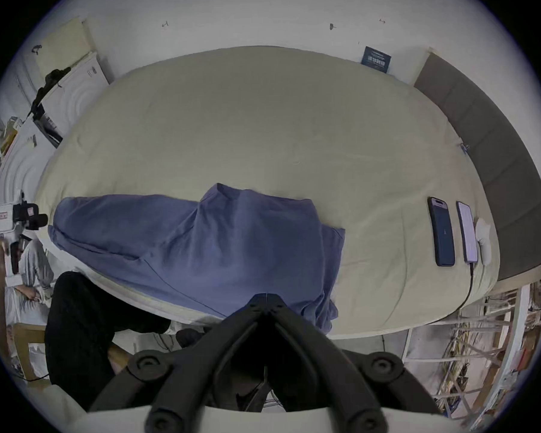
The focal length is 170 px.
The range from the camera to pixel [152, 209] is 23 cm.
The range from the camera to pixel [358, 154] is 30 cm.
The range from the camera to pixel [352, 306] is 20 cm.
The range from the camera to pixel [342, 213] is 25 cm.
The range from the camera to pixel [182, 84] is 41 cm.
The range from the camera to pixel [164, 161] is 28 cm.
